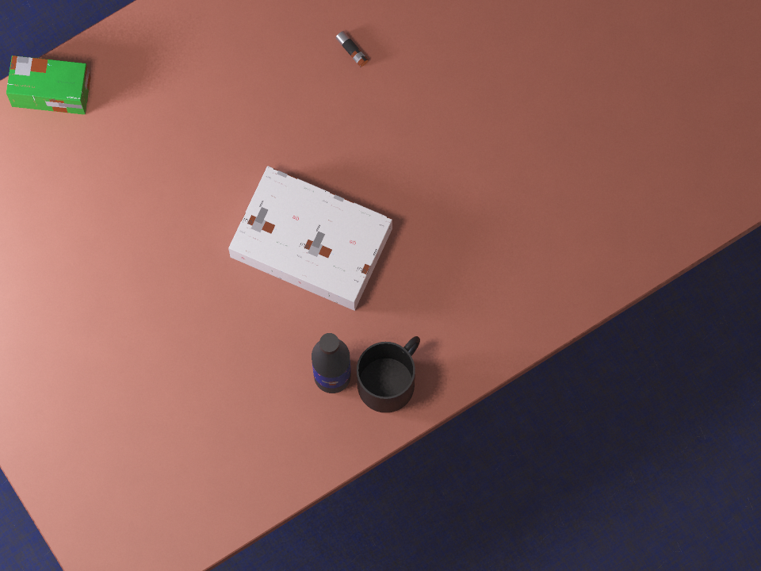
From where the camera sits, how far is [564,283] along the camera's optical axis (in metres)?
4.50

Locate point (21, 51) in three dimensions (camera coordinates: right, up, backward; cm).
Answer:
(-71.9, 46.8, -556.6)

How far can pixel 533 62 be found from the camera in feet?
15.08

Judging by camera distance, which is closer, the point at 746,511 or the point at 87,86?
the point at 87,86

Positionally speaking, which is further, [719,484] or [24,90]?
[719,484]

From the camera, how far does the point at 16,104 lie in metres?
4.56

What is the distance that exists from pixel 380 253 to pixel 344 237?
0.266ft

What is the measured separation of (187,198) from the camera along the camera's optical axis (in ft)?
14.89

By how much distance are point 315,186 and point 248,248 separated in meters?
0.15

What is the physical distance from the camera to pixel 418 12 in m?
4.62

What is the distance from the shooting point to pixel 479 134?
4.57 m

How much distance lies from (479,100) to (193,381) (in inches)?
26.12

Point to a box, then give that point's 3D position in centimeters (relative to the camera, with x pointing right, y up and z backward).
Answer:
(311, 238), at (-11.1, 7.6, -446.2)

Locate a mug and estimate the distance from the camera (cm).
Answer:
(387, 375), 446.1 cm

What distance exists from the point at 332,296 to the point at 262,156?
27.4cm

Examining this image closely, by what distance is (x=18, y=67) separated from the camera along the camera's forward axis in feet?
14.83

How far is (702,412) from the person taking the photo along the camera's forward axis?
17.643 feet

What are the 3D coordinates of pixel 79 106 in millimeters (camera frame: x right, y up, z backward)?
(-491, 292, -4535)
